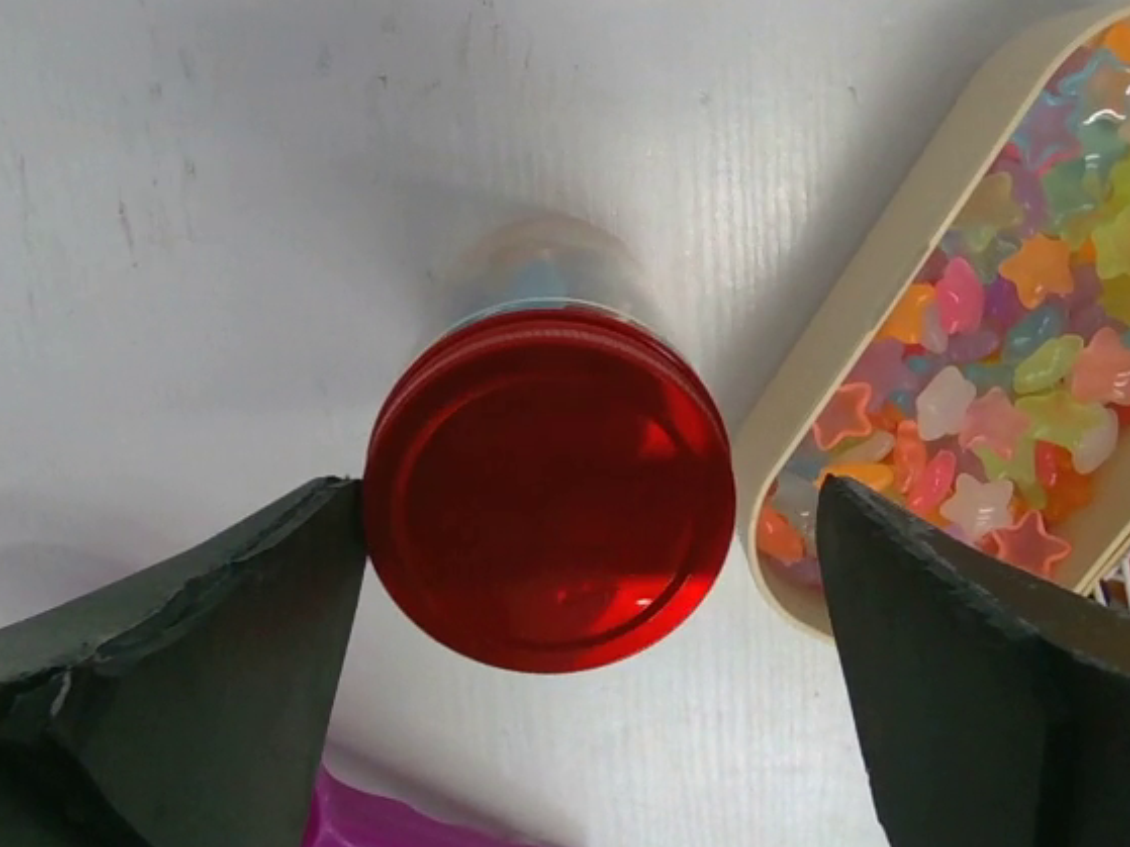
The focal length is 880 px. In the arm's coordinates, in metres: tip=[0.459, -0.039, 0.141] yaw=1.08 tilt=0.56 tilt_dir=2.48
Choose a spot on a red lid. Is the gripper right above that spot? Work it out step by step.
Red lid: at (546, 459)
Where the gripper would land: (588, 497)
Offset right in the picture ≈ -0.008 m
Offset up in the picture ≈ 0.011 m
Picture right, in the arm's axes = (cos(yaw), sin(yaw)) = (cos(1.08), sin(1.08)) = (0.471, 0.882)
Picture up, in the arm's axes = (-sin(yaw), cos(yaw)) = (-0.882, 0.471)
Move = offset right × picture right + offset up × picture up = -0.008 × (0.471, 0.882) + 0.011 × (-0.882, 0.471) = (-0.013, -0.002) m
Goal = tip + move = (0.459, -0.039) + (-0.013, -0.002) = (0.446, -0.041) m
Distance to move = √((-0.013)² + (-0.002)²) = 0.013 m
Lined up (within 0.02 m)? 0.013 < 0.02, so yes
